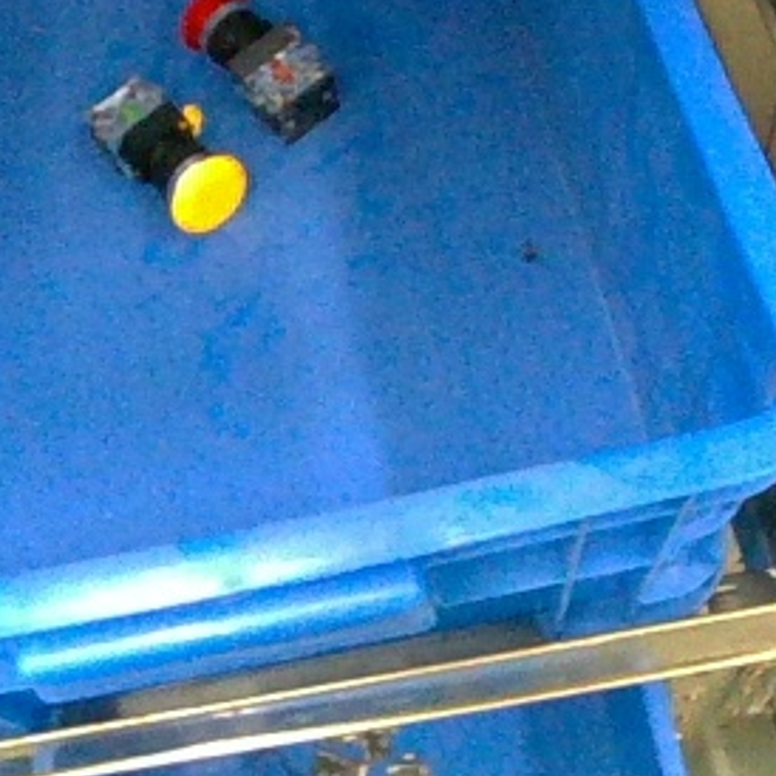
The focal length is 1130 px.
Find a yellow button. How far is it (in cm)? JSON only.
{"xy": [210, 182], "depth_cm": 51.0}
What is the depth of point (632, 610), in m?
0.40
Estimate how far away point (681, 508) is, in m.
0.29
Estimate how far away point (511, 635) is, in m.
0.40
